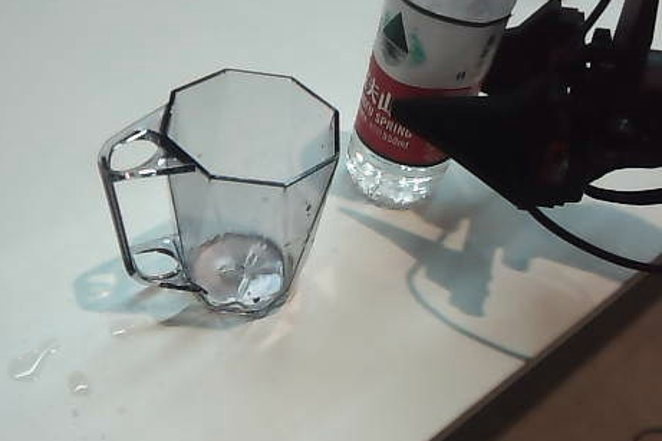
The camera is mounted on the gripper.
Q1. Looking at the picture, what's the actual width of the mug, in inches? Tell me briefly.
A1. roughly 4.0 in

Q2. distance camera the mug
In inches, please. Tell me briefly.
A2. Looks like 10.3 in.

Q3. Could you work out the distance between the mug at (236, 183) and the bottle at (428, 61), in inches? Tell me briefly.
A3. About 5.2 in.

